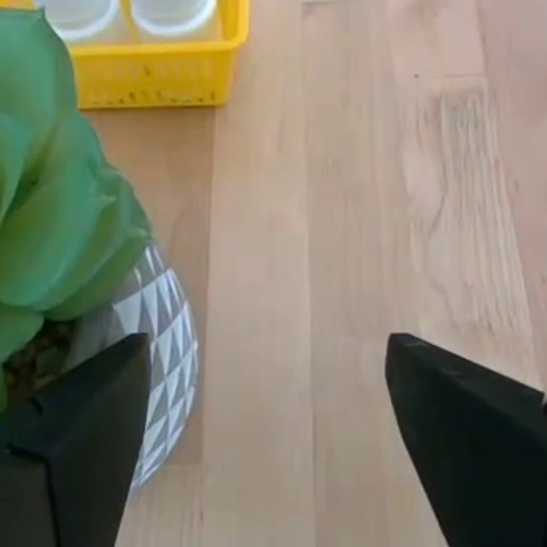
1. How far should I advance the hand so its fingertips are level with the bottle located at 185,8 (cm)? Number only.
14.5
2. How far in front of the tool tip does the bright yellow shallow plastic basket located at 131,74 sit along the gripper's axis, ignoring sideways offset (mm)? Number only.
163
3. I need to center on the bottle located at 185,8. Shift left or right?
left
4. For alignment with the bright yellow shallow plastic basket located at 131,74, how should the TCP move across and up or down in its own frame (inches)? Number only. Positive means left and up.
[2.0, 2.2]
